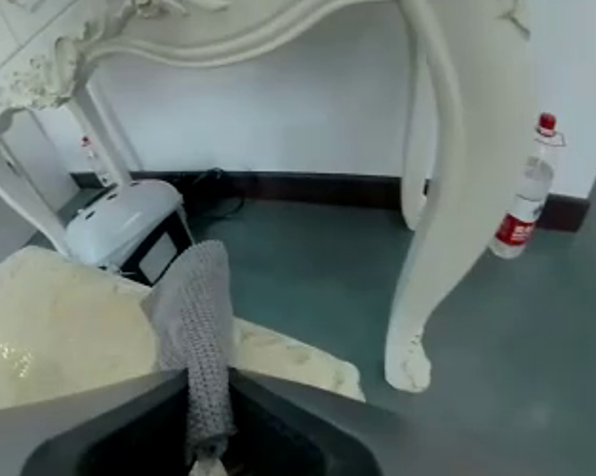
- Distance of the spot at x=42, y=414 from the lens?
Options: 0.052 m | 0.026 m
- 0.052 m
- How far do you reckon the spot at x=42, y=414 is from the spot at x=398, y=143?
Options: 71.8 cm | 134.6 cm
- 71.8 cm
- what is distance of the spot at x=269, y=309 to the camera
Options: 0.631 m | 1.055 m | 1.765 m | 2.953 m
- 0.631 m
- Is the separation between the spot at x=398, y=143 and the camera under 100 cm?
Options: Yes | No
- Yes
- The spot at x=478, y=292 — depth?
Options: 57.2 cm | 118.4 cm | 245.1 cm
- 57.2 cm
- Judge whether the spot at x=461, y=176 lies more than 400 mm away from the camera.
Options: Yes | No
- No
